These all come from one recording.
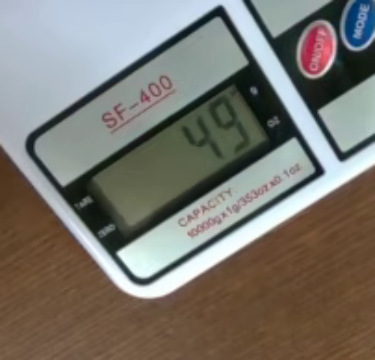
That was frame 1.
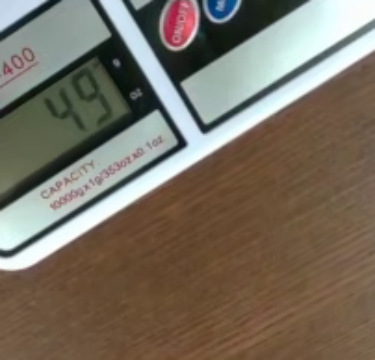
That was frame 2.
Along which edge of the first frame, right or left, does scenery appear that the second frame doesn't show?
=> left
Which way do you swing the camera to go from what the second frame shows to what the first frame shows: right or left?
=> left
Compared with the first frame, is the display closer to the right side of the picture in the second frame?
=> no
